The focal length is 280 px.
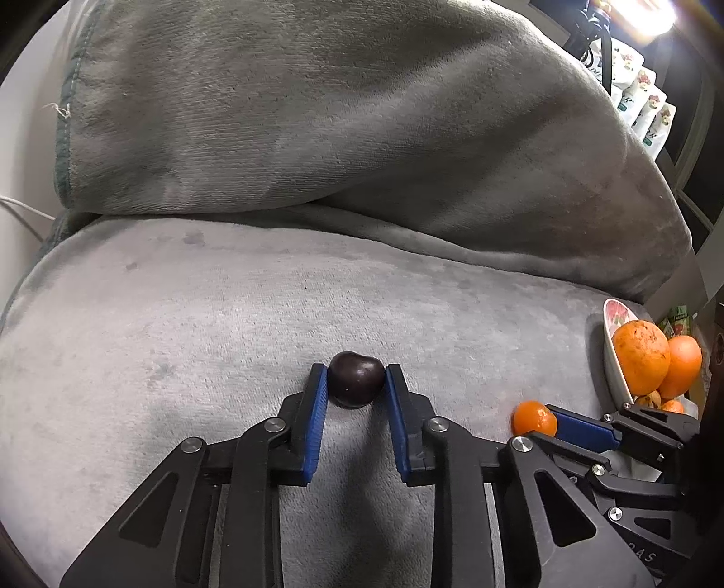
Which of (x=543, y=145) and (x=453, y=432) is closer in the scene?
(x=453, y=432)

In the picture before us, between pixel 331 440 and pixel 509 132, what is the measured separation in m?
0.20

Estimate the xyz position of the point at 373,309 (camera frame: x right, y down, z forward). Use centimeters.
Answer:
(0.9, 0.4, 15.3)

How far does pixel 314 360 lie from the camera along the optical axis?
0.411ft

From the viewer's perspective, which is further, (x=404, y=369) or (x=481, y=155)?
(x=481, y=155)

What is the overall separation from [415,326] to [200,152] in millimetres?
167

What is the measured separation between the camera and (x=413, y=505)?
3.62 inches

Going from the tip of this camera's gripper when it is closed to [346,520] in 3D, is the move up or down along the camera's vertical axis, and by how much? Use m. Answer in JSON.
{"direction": "down", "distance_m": 0.051}

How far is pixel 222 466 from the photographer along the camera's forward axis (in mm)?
62

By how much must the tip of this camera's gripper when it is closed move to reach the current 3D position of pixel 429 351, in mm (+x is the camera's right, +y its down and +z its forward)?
(39, -8, 14)

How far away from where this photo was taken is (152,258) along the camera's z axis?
0.13 m

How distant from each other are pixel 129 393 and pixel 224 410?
47mm

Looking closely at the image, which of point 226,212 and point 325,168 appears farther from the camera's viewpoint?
point 226,212

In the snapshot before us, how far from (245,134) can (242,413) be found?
0.14 meters

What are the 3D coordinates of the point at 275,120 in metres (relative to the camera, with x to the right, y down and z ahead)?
(-0.044, -0.098, 0.125)

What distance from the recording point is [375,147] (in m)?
0.14

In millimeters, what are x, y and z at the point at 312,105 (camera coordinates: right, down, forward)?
(-24, -104, 120)

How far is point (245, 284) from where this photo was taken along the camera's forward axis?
0.14m

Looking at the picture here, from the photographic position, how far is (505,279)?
0.21 m

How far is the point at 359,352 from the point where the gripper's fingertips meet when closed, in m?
0.01

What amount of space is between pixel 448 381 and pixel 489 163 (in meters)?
0.15

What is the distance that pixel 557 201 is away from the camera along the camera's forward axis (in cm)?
17.5

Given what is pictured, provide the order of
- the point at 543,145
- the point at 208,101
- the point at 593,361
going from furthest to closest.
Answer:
the point at 593,361, the point at 543,145, the point at 208,101

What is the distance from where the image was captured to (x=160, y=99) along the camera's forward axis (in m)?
0.10

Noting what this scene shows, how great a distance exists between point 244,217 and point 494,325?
18.4 cm

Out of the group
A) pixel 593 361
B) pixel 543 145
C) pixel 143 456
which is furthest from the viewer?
pixel 593 361

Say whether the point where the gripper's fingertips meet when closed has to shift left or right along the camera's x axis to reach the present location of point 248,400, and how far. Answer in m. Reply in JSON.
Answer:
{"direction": "left", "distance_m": 0.045}
